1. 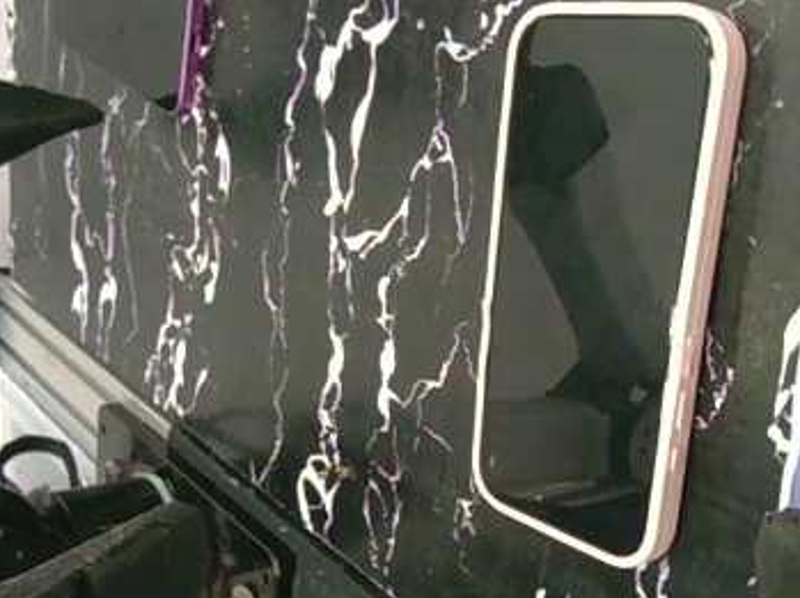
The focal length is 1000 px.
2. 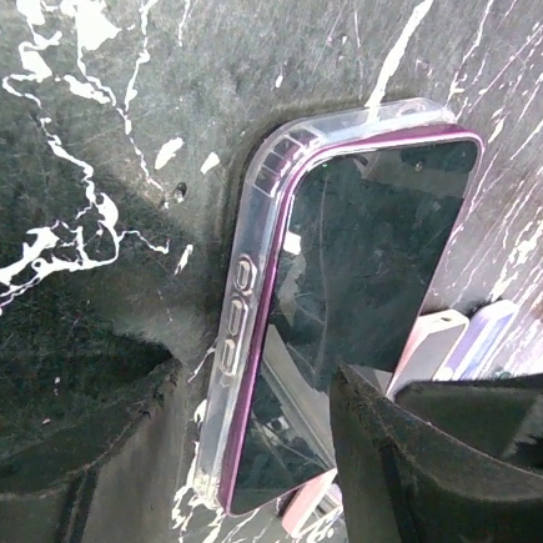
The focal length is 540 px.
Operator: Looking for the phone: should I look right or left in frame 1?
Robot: right
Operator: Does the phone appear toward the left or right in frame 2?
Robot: right
